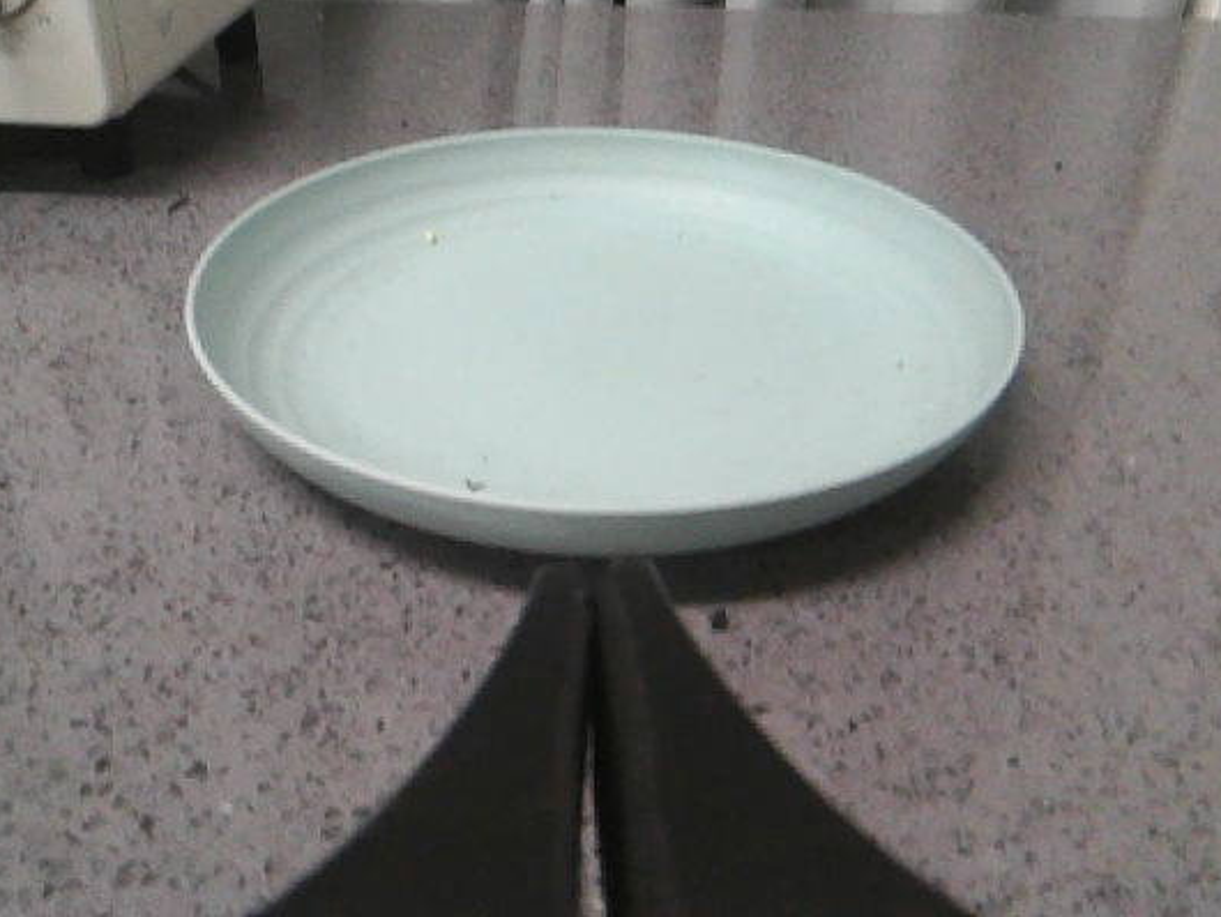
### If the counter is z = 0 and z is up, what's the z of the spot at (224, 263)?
0.023 meters

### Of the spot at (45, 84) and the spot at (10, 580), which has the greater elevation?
the spot at (45, 84)

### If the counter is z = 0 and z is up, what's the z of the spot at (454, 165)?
0.021 meters

